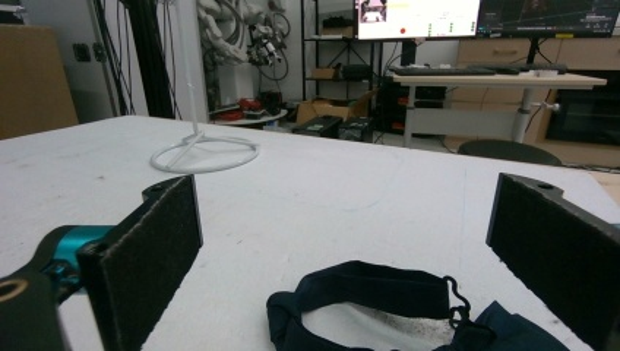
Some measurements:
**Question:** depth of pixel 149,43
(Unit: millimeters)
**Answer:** 1387 mm

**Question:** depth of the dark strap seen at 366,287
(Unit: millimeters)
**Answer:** 163 mm

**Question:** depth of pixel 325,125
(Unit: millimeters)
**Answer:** 1827 mm

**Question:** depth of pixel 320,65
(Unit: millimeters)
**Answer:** 3453 mm

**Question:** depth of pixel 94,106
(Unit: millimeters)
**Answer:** 2208 mm

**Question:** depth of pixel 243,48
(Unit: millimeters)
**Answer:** 2956 mm

